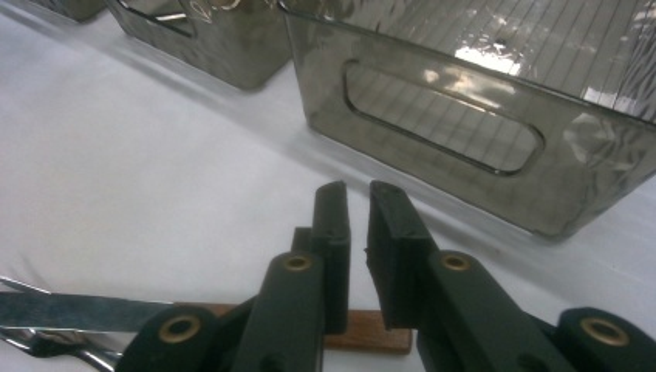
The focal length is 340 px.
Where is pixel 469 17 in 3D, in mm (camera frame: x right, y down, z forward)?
(106, -125, 249)

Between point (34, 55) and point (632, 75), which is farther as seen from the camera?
point (34, 55)

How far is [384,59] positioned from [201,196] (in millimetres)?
120

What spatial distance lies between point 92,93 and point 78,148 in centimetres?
5.1

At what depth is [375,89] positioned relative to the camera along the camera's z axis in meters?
0.216

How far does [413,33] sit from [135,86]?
0.672 feet

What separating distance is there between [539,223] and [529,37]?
155 millimetres

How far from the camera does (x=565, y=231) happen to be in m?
0.143

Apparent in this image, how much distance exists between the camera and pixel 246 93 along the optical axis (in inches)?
8.90

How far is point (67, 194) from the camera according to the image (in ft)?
0.635

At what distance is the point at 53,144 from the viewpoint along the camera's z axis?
0.216 meters

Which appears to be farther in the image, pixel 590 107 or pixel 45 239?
pixel 45 239

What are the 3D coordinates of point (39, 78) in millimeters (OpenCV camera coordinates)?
(-220, -82, 254)

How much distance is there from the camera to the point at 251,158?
0.646ft

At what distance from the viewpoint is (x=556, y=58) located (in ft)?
0.721

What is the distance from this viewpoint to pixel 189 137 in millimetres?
210

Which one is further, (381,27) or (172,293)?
(381,27)
